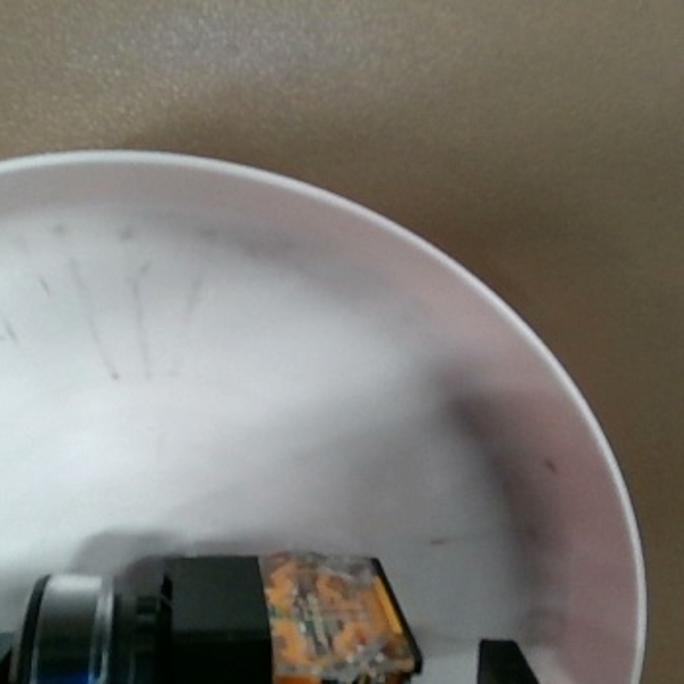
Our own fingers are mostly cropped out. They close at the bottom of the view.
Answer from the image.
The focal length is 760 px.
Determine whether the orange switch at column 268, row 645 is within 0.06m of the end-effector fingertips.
yes

